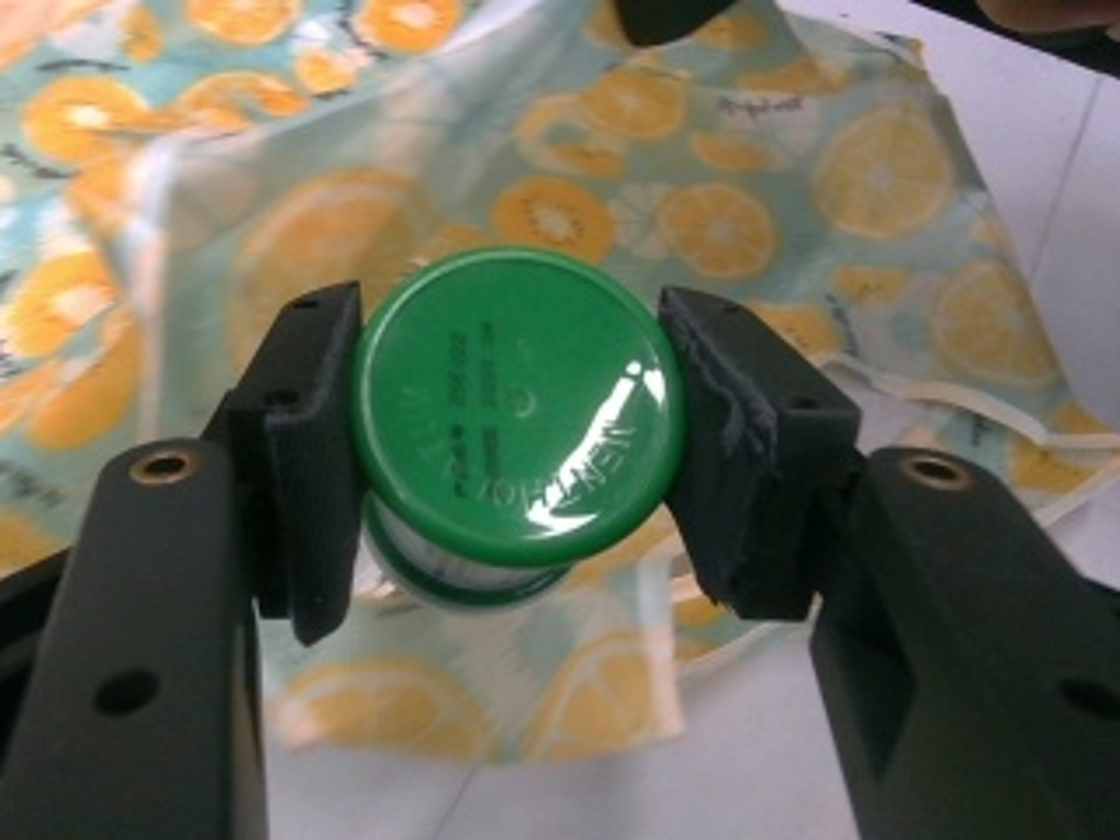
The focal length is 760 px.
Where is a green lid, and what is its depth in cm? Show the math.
Location: (516, 379)
Opposite edges: (355, 407), (680, 407)
Apparent size = 680 − 355 = 325 px
Real size ≈ 3.5 cm
Depth = focal length × real size / apparent size = 760 × 3.5 / 325 = 8.2 cm
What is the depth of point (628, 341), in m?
0.084
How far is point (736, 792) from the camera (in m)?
0.207
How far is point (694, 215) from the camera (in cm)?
30.6
